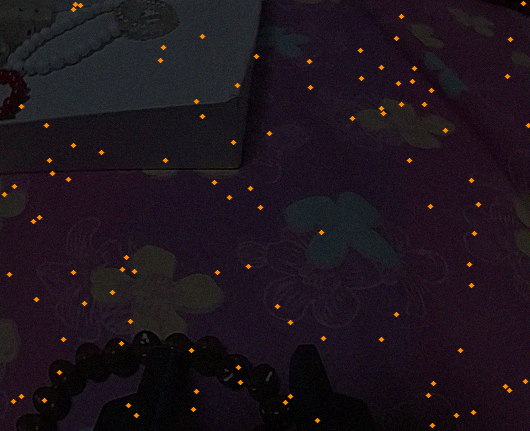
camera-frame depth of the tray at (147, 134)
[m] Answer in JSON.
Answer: {"result_m": 0.171}
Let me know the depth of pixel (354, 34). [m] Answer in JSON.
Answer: {"result_m": 0.262}
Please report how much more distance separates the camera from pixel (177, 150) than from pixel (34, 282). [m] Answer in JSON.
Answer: {"result_m": 0.028}
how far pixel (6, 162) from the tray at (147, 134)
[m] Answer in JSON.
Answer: {"result_m": 0.073}
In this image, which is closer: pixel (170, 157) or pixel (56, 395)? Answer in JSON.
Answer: {"result": "pixel (56, 395)"}
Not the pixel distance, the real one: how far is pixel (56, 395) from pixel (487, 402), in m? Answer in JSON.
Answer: {"result_m": 0.128}
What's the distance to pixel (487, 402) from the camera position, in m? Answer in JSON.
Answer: {"result_m": 0.115}
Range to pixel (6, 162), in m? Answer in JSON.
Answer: {"result_m": 0.184}
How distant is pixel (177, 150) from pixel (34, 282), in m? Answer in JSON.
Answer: {"result_m": 0.075}
